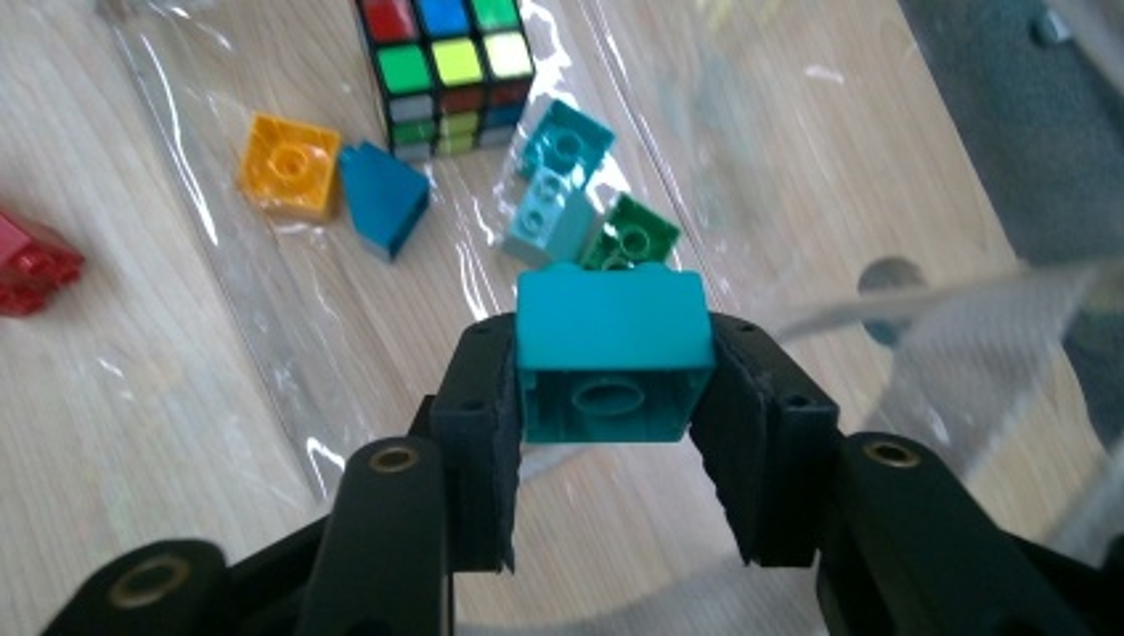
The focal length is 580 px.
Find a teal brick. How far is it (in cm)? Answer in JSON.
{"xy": [611, 353], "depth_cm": 8.4}
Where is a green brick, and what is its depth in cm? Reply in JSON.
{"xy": [634, 239], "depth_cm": 24.6}
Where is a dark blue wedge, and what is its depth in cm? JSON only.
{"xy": [385, 197], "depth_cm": 21.4}
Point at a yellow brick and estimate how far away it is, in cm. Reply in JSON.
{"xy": [290, 165], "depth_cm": 22.0}
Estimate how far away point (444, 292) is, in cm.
24.6
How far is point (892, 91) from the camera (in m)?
0.312
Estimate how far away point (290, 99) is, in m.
0.240
